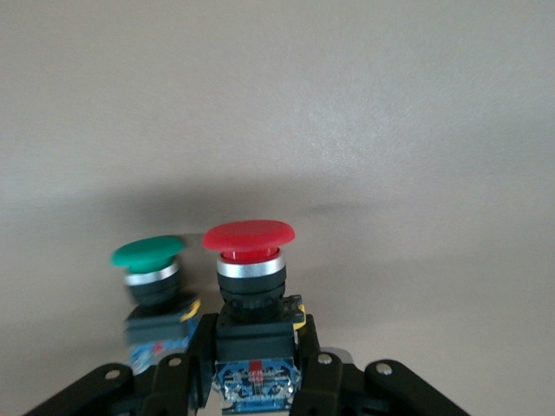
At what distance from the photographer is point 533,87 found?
19.4 cm

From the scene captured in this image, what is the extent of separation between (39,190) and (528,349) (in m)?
0.326

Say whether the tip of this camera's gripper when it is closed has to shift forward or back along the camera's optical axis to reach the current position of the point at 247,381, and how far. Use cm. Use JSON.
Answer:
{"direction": "back", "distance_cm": 2.5}

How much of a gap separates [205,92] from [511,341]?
24.9 cm

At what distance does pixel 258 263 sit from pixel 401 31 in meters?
0.155

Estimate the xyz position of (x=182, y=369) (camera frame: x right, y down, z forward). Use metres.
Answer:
(-0.033, 0.054, 0.112)

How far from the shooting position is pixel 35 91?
19.3 cm

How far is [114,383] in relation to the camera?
0.104 metres

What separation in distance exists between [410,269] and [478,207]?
0.056m

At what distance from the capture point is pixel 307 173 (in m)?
0.201

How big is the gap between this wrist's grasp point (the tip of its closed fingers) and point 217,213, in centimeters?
7.5

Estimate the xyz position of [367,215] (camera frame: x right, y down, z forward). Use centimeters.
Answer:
(5.3, 0.4, 20.5)

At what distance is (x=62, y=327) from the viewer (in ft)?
0.703

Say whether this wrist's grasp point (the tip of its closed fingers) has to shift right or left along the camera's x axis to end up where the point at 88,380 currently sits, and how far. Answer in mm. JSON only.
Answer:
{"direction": "left", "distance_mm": 50}

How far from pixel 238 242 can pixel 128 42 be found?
13.8 centimetres

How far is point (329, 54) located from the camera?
0.191m

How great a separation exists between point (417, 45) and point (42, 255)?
25.9cm

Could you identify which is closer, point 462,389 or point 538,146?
point 538,146

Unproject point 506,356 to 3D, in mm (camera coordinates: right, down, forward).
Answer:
(149, 97, 219)

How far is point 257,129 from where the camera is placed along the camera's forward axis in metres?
0.197

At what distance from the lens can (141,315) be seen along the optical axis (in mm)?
189

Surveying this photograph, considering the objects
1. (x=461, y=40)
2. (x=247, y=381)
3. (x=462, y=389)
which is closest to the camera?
(x=247, y=381)

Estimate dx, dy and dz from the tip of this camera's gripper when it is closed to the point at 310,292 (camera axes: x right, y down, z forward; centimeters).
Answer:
(3.1, -0.7, 4.8)

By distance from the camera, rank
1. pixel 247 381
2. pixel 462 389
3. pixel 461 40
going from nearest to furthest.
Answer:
pixel 247 381
pixel 461 40
pixel 462 389

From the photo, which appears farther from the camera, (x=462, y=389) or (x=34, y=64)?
(x=462, y=389)

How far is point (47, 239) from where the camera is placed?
206 millimetres

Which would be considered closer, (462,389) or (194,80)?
(194,80)
